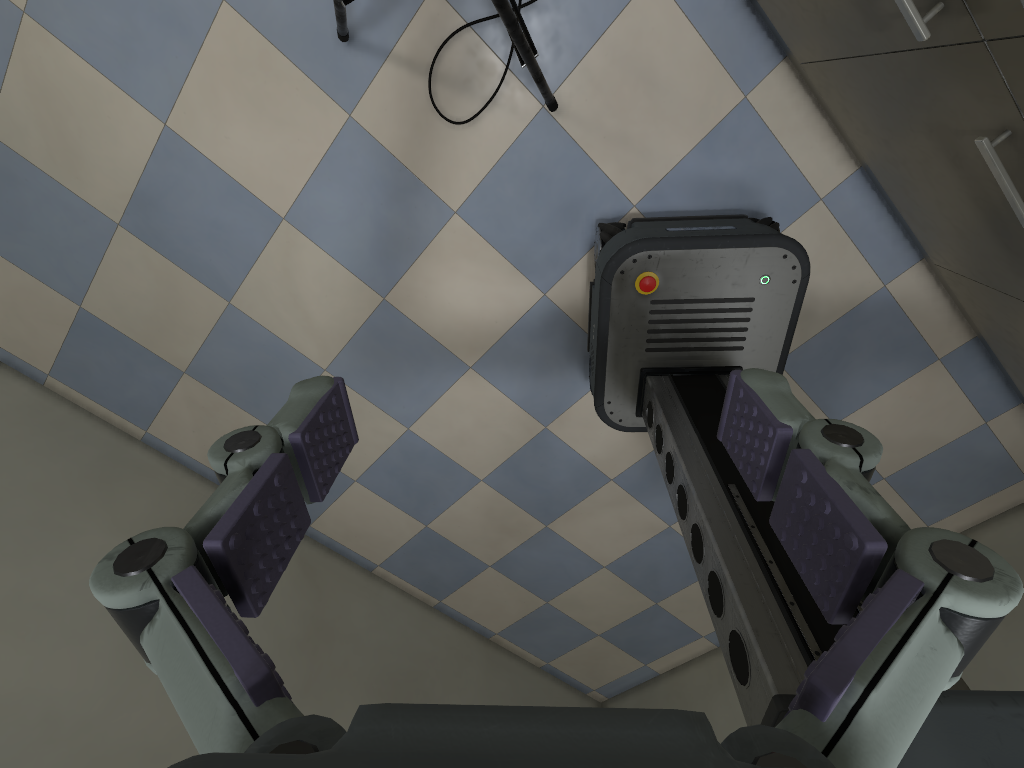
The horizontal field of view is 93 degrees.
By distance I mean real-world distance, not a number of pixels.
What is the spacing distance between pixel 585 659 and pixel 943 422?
1.59 metres

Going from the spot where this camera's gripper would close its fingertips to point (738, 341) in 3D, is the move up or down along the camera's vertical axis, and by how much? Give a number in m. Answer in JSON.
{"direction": "up", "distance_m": 0.097}

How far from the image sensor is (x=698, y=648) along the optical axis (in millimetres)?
2017

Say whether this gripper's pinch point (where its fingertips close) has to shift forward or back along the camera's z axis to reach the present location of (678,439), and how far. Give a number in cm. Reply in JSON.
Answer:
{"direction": "forward", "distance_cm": 72.3}

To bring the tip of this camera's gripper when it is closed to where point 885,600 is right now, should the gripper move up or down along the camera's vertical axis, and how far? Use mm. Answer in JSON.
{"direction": "down", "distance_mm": 26}

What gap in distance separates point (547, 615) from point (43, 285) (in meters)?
1.95

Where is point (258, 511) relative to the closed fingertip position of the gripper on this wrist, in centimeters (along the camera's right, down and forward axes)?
(-5.6, 1.9, -4.4)

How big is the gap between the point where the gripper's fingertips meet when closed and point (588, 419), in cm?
133.2

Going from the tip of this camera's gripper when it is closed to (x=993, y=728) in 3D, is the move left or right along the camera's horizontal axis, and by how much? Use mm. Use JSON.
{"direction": "right", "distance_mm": 292}

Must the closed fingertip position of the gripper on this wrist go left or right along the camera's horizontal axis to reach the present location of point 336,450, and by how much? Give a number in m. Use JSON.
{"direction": "left", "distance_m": 0.054}

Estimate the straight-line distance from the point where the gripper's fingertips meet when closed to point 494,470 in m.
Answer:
1.45

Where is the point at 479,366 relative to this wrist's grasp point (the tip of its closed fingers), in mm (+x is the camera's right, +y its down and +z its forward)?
(-99, -56, 1232)

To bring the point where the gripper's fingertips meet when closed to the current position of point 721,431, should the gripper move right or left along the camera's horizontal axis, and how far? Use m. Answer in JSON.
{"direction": "right", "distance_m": 0.053}

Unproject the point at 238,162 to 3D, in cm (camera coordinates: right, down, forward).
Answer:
(-63.5, -51.4, 112.1)

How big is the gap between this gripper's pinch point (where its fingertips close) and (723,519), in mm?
662

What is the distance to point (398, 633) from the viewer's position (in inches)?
69.52

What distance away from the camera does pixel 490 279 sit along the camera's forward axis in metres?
1.24

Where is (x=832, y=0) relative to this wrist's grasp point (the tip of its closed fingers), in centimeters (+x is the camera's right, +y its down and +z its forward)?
(44.9, -55.1, 54.7)

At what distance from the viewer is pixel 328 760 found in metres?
0.05

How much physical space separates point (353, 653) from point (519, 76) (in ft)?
5.70
